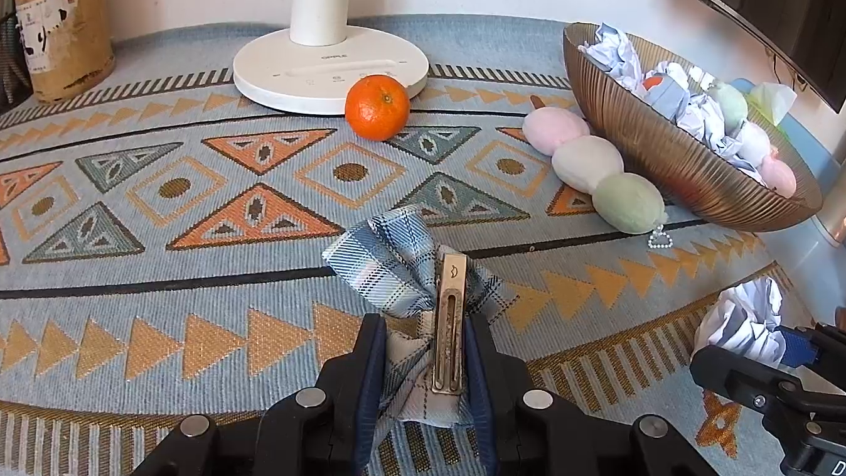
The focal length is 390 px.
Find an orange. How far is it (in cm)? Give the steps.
Position in the image: (378, 107)
Edge pixels: (344, 108), (410, 108)
Apparent span = 410 − 344 = 66 px
Actual span ≈ 3.8 cm
Depth = focal length × actual span ÷ apparent span = 390 × 3.8 ÷ 66 = 22.5 cm
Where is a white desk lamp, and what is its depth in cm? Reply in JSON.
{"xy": [329, 71], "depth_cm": 25.8}
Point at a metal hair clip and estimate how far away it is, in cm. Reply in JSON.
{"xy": [411, 272], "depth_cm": 13.1}
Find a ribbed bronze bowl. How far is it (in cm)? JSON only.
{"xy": [671, 159], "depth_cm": 18.7}
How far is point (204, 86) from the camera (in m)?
0.254
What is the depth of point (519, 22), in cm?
39.7
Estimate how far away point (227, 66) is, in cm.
28.1
